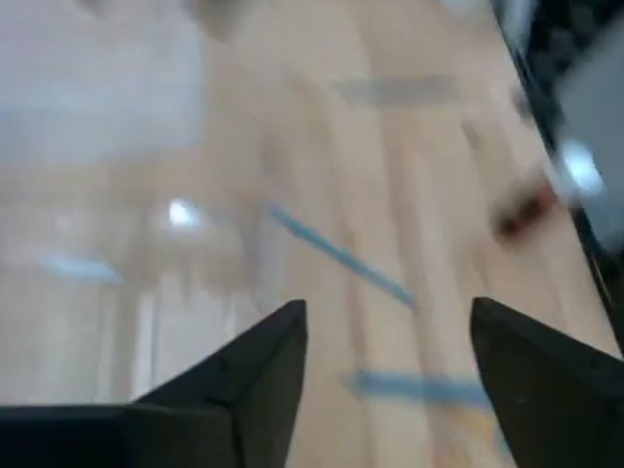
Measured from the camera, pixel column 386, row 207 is 14 in away.
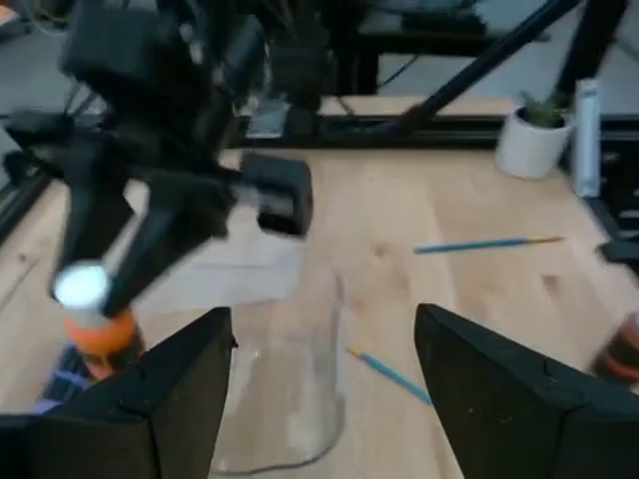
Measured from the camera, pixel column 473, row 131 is 26 in away.
